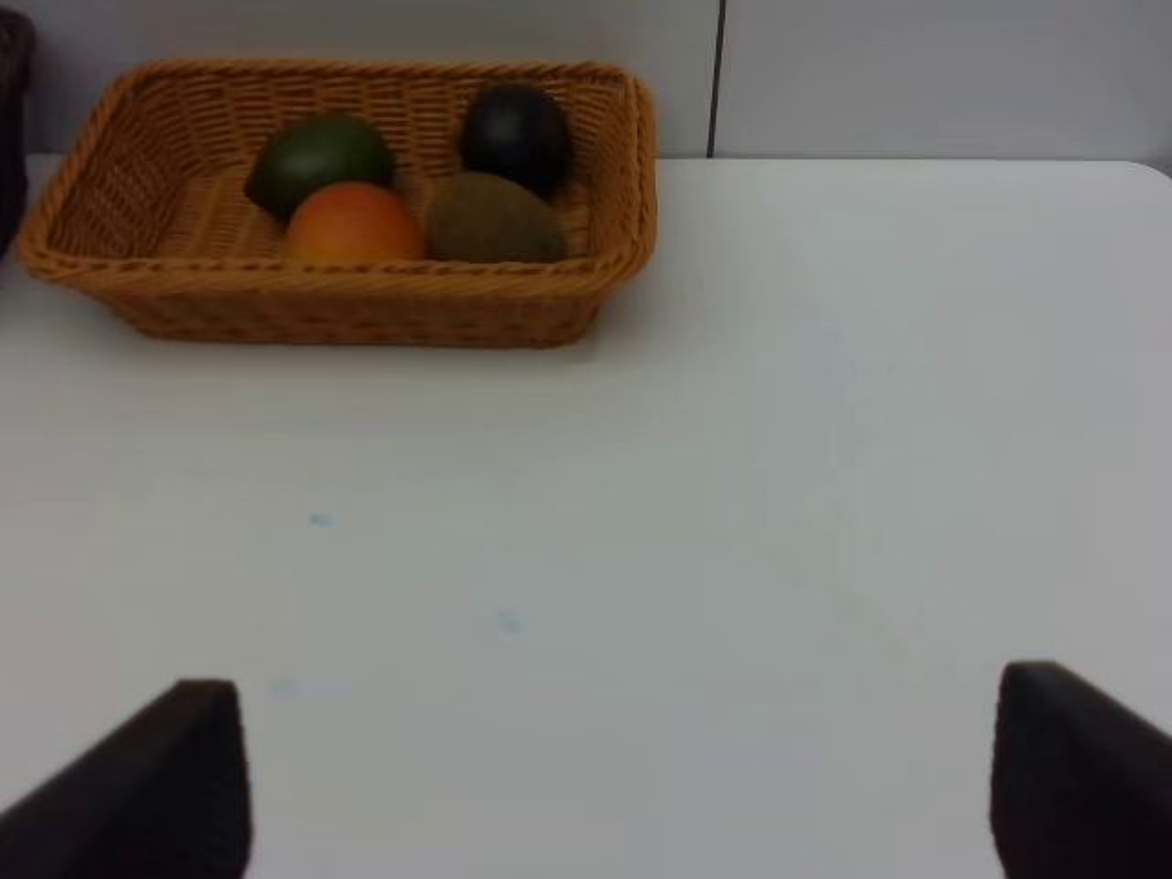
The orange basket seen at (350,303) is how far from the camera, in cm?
Its depth is about 46.5 centimeters.

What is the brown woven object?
A wicker basket

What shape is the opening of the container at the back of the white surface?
Rectangular with rounded corners

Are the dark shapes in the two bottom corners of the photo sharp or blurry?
Blurry

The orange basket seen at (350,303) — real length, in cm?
It measures roughly 26.7 centimeters.

